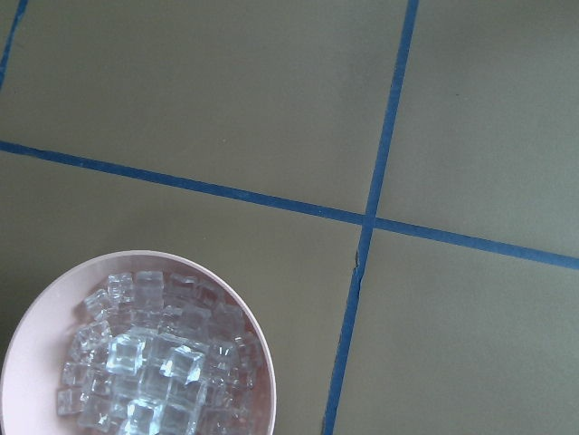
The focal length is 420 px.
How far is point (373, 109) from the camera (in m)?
0.40
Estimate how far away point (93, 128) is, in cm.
42.5
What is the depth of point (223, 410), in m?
0.34
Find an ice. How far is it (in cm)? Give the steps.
Location: (125, 349)
Edges: (122, 373), (128, 336)
Span in the image = √((128 − 122)² + (373 − 336)²) = 37 px
Real span ≈ 3.0 cm
Distance from the camera = focal length × real span / span in the image = 420 × 3.0 / 37 = 34.1 cm
